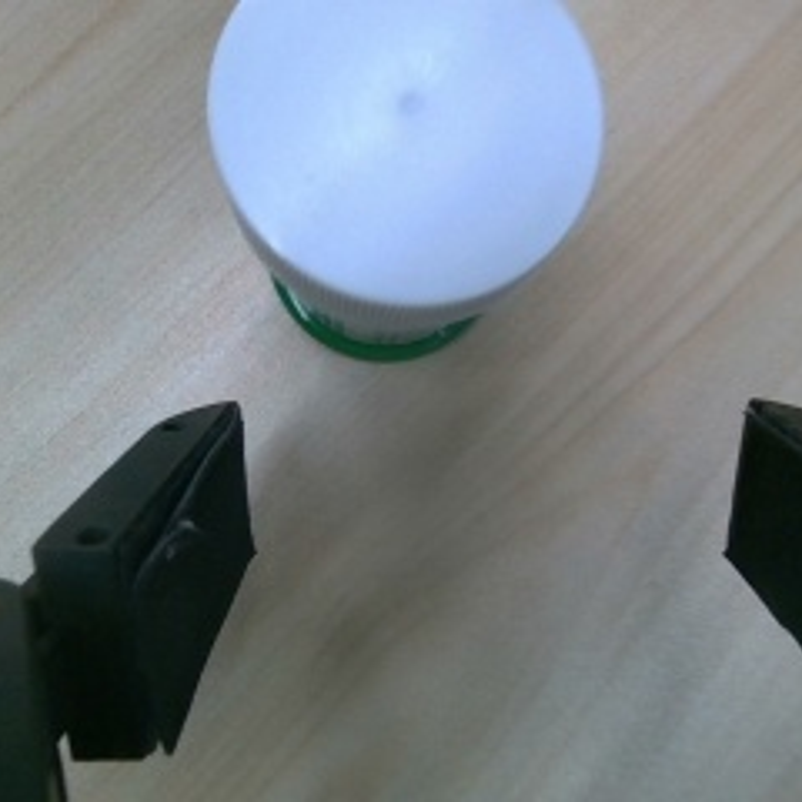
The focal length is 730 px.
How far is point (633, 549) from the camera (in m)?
0.130
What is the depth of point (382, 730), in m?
0.123
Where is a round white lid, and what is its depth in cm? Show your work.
Position in the image: (409, 108)
Opposite edges: (215, 153), (599, 153)
Size in the image = 599 - 215 = 384 px
Actual size ~ 3.9 cm
Distance from the camera = focal length * actual size / size in the image = 730 * 3.9 / 384 = 7.4 cm
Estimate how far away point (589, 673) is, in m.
0.128
